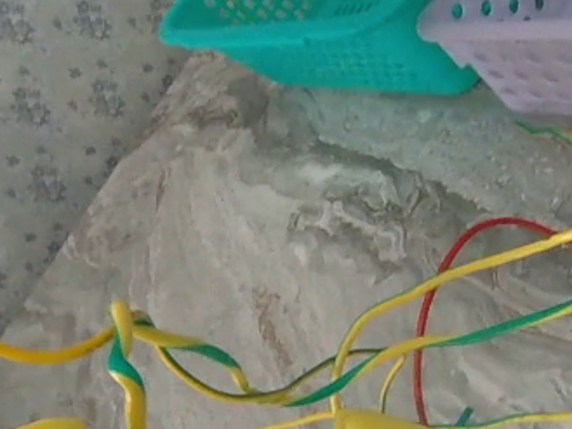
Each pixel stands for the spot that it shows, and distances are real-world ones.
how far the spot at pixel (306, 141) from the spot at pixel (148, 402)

0.215 m

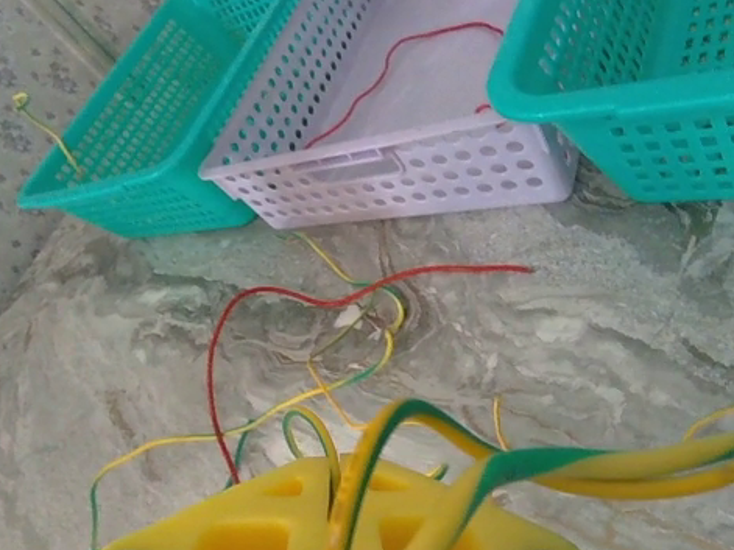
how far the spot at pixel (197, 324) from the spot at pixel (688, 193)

0.343 m

